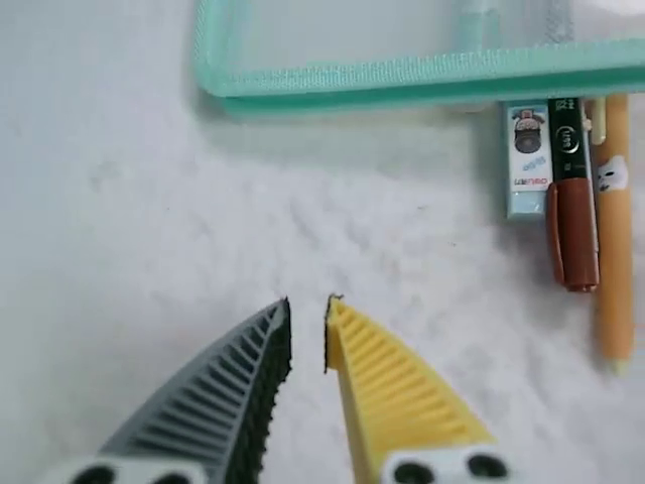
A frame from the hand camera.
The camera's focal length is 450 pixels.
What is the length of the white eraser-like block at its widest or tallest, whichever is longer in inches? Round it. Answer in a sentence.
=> Measured along its longest side, the white eraser-like block is about 2 inches.
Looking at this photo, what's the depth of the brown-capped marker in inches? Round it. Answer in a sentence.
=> The distance from the camera to the brown-capped marker comes out to 6 inches.
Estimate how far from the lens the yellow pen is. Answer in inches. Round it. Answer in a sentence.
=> In camera coordinates, the yellow pen has a depth of 7 inches.
